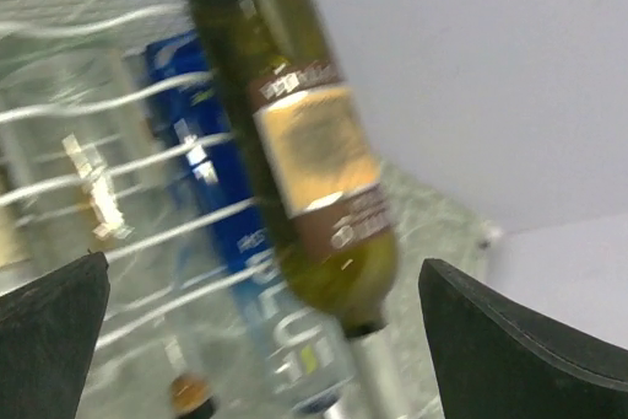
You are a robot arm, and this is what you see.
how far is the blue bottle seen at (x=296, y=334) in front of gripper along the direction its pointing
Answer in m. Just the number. 0.088
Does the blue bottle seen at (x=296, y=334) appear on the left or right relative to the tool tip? right
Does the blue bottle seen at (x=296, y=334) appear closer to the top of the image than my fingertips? no
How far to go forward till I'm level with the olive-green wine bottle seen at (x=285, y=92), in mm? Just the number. 142
